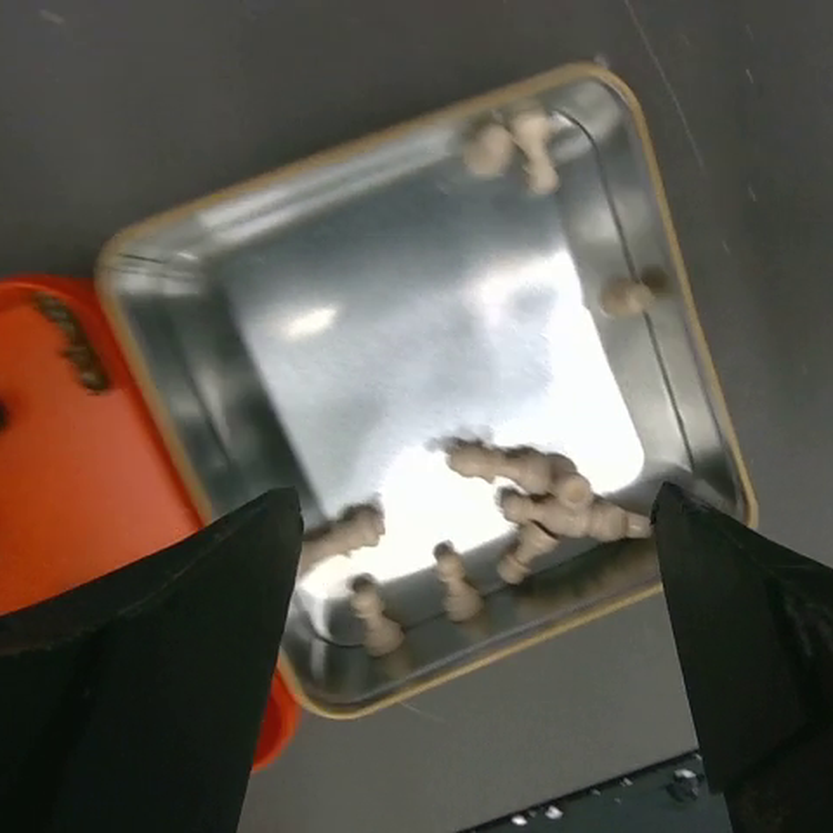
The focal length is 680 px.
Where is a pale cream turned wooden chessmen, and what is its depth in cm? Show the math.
Pixel: (382, 637)
Endpoints: (354, 579), (389, 651)
Apparent span = sqrt((389 - 354)**2 + (651 - 579)**2) = 80 px
True span ~ 3.3 cm
Distance = focal length * true span / apparent span = 680 * 3.3 / 80 = 28.1 cm
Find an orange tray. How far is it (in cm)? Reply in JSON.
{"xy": [77, 459], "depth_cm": 26.5}
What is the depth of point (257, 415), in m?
0.272
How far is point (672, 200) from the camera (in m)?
0.286
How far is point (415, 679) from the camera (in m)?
0.247
